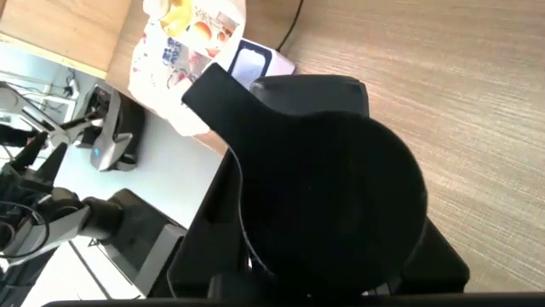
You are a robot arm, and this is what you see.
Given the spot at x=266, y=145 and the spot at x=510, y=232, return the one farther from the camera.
spot at x=510, y=232

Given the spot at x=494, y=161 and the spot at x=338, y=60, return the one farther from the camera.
spot at x=338, y=60

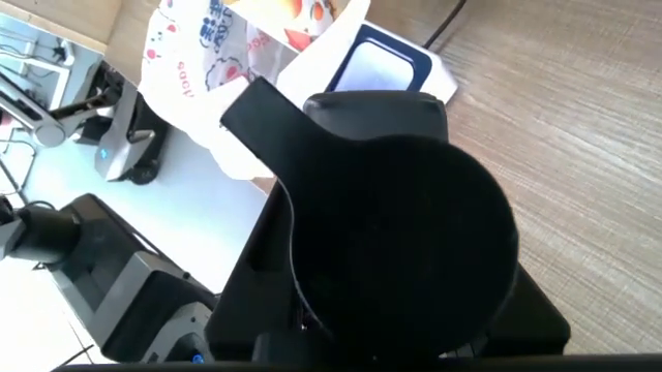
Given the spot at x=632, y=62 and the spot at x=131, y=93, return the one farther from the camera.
spot at x=131, y=93

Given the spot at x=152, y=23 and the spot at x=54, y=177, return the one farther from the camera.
spot at x=54, y=177

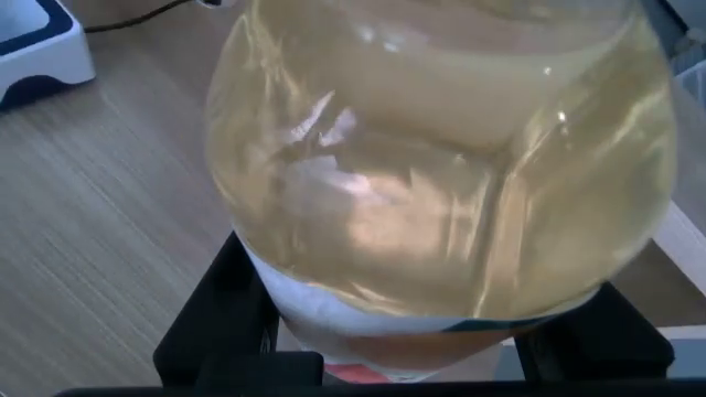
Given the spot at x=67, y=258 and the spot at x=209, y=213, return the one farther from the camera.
spot at x=209, y=213

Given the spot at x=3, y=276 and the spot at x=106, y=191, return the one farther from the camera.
spot at x=106, y=191

